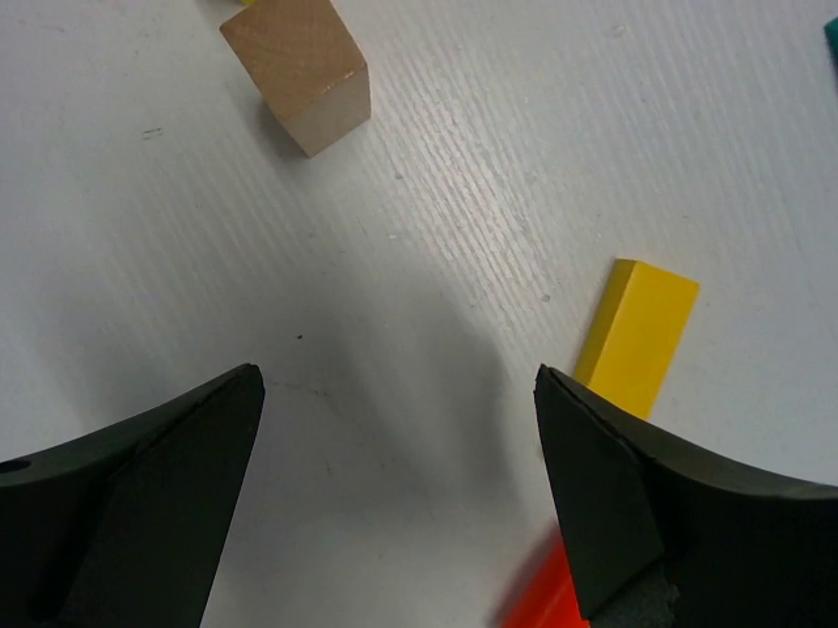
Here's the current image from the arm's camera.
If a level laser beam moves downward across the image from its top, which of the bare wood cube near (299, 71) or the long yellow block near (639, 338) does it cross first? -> the bare wood cube
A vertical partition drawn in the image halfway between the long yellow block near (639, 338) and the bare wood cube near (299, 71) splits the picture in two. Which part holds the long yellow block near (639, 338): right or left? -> right
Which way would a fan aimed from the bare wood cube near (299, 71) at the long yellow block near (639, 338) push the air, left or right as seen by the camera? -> right
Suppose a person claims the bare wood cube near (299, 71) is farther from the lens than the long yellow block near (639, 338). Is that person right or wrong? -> wrong
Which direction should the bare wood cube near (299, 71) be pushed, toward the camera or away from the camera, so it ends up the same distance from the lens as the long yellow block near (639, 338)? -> away from the camera
